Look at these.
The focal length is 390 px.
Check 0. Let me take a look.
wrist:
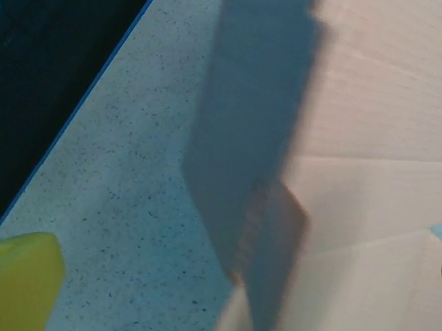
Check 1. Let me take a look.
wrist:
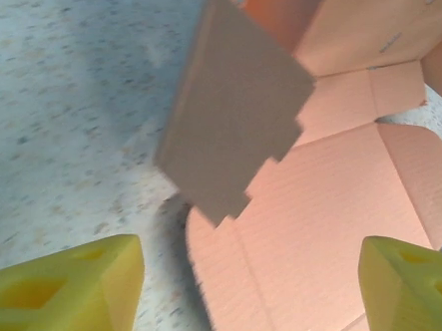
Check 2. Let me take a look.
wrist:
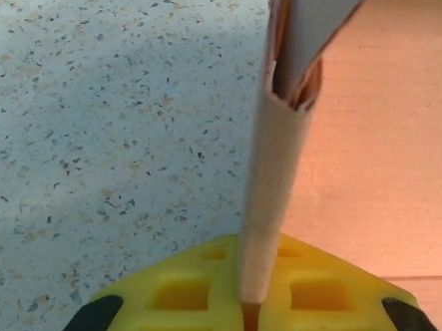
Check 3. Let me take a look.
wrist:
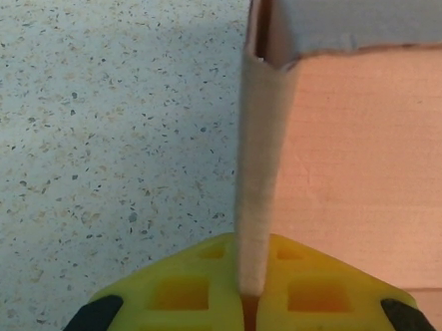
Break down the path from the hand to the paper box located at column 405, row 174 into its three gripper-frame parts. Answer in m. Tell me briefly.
0.042 metres to the right, 0.010 metres up and 0.019 metres forward in the hand's frame.
